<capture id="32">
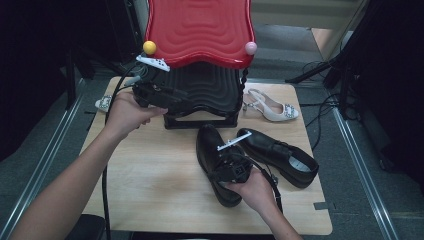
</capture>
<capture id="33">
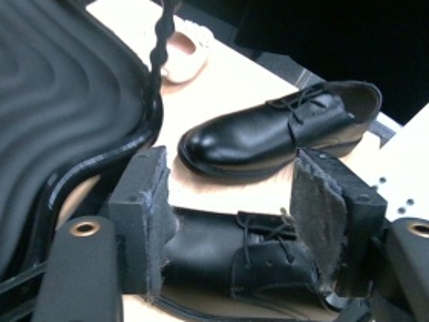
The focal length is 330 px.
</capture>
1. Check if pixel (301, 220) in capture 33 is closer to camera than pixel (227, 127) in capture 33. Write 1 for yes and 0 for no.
1
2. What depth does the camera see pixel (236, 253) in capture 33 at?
roughly 28.2 cm
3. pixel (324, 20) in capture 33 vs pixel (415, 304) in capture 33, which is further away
pixel (324, 20) in capture 33
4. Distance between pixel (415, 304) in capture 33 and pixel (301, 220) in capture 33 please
roughly 4.9 cm
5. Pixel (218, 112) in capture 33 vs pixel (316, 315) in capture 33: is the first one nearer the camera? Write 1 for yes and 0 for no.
0
